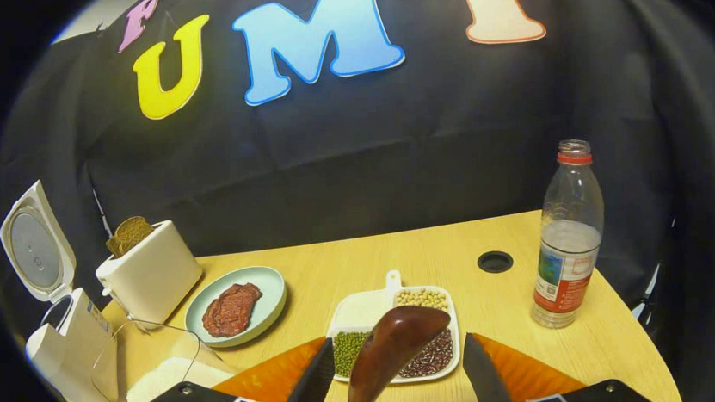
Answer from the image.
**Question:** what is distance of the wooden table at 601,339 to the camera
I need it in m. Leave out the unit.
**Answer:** 0.17

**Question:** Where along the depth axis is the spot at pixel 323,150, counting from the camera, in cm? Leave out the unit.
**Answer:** 55

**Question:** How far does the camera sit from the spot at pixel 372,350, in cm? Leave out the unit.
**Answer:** 10

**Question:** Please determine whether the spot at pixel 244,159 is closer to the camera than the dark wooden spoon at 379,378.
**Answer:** no

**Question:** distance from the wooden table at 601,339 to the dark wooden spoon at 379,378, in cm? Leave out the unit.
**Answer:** 27

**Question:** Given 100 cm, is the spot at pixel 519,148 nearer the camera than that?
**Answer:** yes

